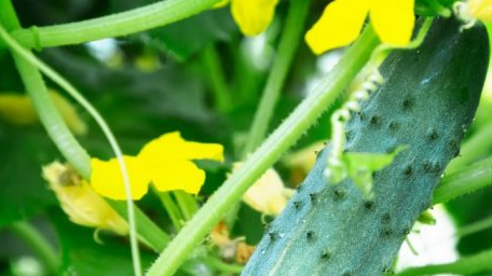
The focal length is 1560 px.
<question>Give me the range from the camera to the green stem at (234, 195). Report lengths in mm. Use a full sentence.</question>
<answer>Relative to the camera, the green stem at (234, 195) sits at a depth of 448mm.</answer>
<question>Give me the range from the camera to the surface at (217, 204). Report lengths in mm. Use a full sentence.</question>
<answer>Relative to the camera, the surface at (217, 204) sits at a depth of 449mm.</answer>
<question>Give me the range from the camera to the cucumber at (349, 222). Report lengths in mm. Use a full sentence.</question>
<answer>Relative to the camera, the cucumber at (349, 222) sits at a depth of 438mm.</answer>
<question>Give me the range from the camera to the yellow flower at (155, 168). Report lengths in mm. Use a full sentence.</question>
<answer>Relative to the camera, the yellow flower at (155, 168) sits at a depth of 471mm.</answer>
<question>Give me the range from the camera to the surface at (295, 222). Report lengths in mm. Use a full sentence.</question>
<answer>Relative to the camera, the surface at (295, 222) sits at a depth of 443mm.</answer>
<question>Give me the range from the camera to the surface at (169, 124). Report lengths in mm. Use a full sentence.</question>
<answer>Relative to the camera, the surface at (169, 124) sits at a depth of 667mm.</answer>
